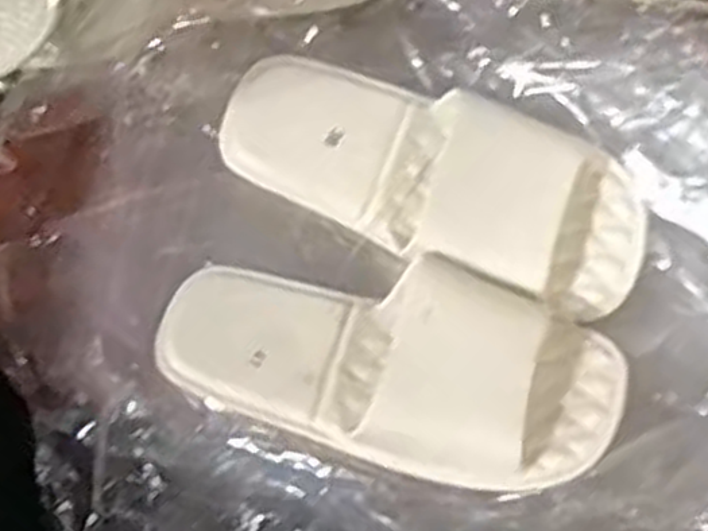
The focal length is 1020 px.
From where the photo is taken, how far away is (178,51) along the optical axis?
587 millimetres

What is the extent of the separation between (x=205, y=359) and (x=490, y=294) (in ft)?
0.496

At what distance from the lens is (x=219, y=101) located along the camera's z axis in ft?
1.987

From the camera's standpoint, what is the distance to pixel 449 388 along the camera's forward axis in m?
0.500

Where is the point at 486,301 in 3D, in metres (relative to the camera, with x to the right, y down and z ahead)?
(0.067, 0.018, 0.520)

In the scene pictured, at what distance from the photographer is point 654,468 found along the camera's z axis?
497 millimetres

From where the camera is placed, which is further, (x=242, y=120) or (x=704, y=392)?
(x=242, y=120)

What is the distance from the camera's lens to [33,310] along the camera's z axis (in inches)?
21.85

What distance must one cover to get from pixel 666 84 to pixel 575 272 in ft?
0.384

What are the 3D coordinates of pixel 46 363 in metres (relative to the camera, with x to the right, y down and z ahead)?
(-0.165, 0.053, 0.544)

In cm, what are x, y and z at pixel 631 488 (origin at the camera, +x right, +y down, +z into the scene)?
(13.3, 10.7, 49.8)

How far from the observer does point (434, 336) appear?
1.648ft

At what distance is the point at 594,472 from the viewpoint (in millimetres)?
497

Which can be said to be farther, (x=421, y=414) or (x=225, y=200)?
(x=225, y=200)

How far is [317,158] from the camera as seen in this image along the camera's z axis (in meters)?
0.578

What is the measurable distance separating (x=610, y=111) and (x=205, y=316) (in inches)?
9.84

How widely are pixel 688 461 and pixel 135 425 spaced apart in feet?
0.911

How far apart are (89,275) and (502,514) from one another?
0.832 feet

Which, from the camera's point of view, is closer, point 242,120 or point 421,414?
point 421,414

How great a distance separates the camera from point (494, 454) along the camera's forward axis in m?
0.499

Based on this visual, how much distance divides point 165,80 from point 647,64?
272mm
